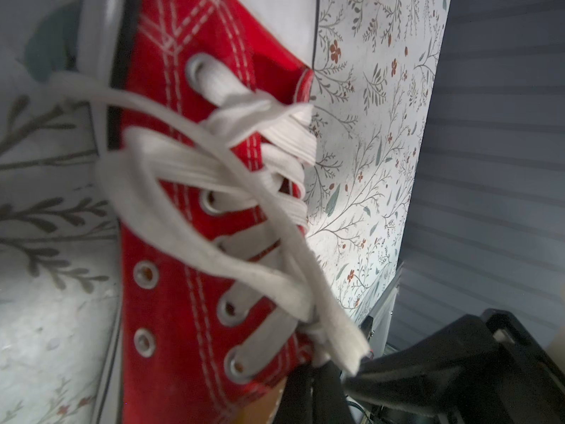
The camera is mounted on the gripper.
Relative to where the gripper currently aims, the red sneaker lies 3.2 centimetres to the left and 6.4 centimetres up.
